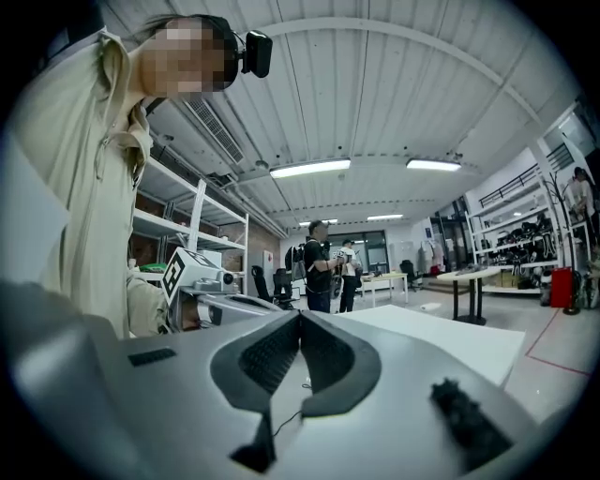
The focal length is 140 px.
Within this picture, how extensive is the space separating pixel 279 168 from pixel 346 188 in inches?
71.67

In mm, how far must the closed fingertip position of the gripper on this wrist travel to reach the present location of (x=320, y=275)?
1312

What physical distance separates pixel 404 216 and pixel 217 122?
5.64m

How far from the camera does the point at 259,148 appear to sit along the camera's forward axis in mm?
1850

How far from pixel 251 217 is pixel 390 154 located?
128.88 inches

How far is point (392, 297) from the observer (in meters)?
3.56

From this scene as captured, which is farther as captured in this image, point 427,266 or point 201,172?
point 427,266

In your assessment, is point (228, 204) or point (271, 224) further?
point (271, 224)

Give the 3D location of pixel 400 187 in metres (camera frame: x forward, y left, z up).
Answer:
(2.887, -2.391, 1.230)

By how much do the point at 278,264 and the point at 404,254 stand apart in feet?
14.62

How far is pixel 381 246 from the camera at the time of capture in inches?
177.27

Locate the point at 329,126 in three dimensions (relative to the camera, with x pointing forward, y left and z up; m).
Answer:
(1.576, -0.377, 1.491)

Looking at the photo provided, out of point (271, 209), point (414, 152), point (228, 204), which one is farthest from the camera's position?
point (271, 209)

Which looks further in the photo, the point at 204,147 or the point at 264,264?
the point at 264,264

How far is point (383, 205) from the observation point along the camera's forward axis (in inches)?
148.81

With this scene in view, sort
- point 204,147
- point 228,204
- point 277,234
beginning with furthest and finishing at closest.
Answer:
point 277,234
point 228,204
point 204,147

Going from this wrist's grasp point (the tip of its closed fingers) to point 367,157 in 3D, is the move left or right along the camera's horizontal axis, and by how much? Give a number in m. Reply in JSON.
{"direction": "right", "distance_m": 1.110}

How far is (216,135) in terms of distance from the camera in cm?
128.6

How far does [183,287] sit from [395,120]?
2486 mm

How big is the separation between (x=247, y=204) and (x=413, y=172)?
3.57 m

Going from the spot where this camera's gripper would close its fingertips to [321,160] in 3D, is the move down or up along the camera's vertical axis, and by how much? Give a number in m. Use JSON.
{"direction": "up", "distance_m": 1.110}

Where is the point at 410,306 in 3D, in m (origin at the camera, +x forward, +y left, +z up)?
(2.586, -2.490, -1.555)

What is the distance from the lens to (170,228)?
3.033 ft

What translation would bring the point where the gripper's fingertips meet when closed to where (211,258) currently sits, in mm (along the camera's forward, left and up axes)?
(1273, 965, -165)

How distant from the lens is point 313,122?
1521 millimetres

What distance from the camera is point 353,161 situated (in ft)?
6.83

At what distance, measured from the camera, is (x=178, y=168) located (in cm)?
145.9
